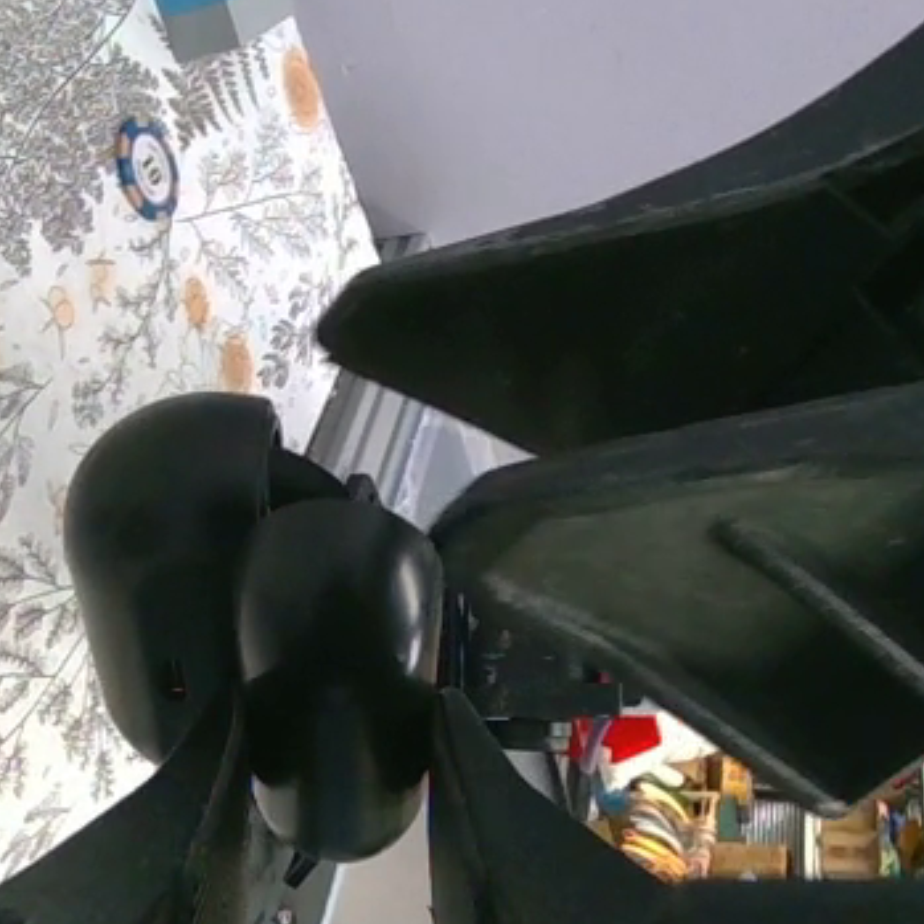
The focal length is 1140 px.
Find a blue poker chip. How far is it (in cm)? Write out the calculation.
Pixel: (146, 149)
Edges: (148, 123), (148, 218)
Size in the image = 218 - 123 = 95 px
True size ~ 3.9 cm
Distance = focal length * true size / size in the image = 1140 * 3.9 / 95 = 46.8 cm
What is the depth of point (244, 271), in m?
0.526
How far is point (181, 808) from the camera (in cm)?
10.1
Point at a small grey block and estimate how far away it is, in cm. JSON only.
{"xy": [207, 30], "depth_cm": 46.8}
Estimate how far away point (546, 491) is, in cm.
12.5
